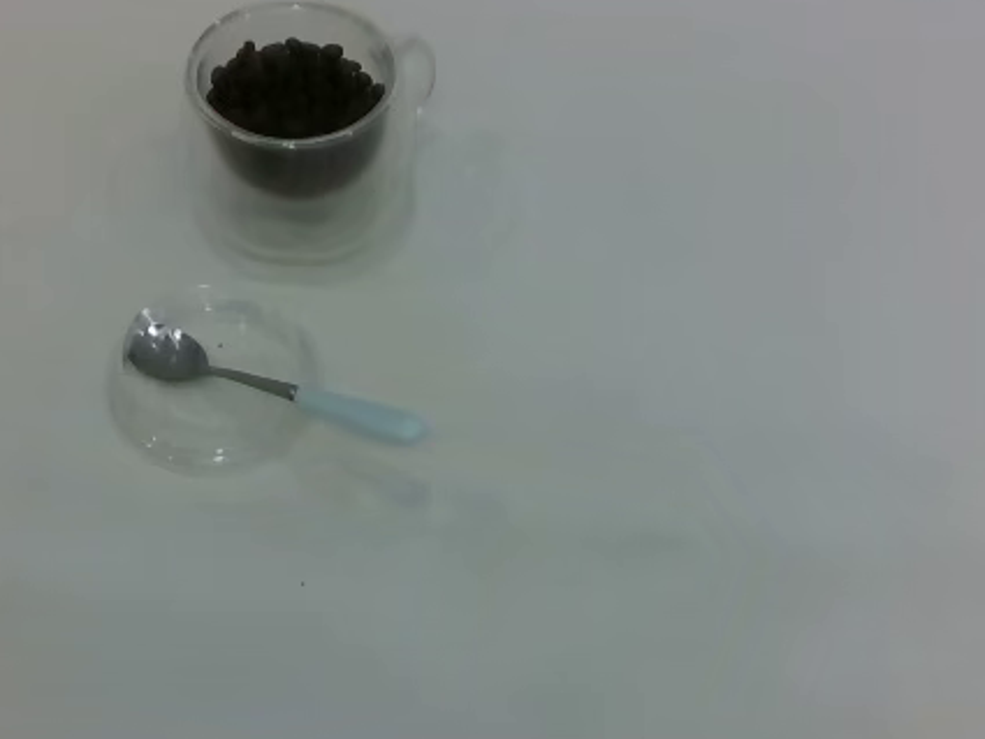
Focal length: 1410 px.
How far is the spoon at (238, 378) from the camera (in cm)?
60.3
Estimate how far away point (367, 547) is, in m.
0.542
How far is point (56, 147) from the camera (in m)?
0.657
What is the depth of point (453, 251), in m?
0.624
